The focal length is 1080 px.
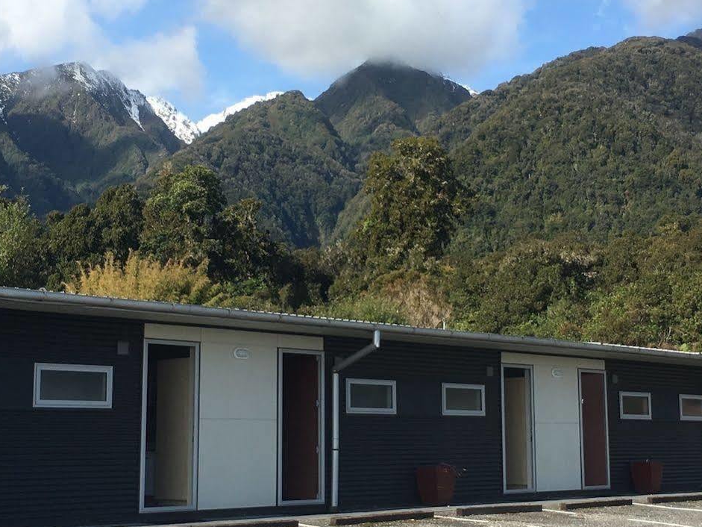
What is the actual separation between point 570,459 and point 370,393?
15.0 ft

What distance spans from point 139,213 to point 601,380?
36.9 m

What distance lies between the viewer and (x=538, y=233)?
7460 cm

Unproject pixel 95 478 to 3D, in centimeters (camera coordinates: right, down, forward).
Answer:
(-281, 237, 1197)

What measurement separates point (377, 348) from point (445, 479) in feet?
7.18

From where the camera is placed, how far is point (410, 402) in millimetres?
15376

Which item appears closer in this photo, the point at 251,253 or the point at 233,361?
the point at 233,361

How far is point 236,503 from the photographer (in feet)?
43.7

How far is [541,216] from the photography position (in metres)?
78.0

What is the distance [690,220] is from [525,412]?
189ft

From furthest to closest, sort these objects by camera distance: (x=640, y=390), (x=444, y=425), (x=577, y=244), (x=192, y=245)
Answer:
(x=577, y=244) > (x=192, y=245) > (x=640, y=390) > (x=444, y=425)

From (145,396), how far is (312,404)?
2546mm

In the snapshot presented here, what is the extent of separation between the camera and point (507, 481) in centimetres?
1756

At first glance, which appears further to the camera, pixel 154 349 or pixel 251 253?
pixel 251 253

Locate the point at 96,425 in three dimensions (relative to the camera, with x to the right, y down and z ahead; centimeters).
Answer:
(-283, 181, 1210)

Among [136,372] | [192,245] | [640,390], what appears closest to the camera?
[136,372]

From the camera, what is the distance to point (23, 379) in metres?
11.5

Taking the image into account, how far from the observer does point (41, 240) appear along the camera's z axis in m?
49.5

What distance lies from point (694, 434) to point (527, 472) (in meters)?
4.66

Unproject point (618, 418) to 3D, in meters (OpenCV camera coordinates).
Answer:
(4.58, 2.66, 18.47)

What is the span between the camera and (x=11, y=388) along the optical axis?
11.4 meters

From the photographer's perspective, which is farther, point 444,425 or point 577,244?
point 577,244

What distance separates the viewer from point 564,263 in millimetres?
54023
